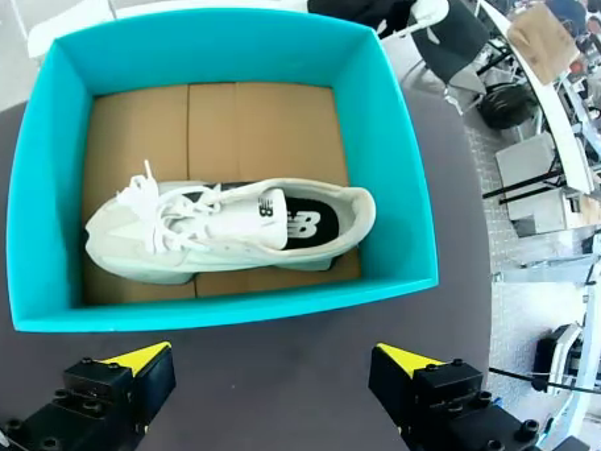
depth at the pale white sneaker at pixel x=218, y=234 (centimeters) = 22
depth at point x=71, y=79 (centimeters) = 21
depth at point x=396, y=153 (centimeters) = 28
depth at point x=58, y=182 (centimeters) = 21
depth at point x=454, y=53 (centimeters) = 87
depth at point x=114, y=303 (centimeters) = 26
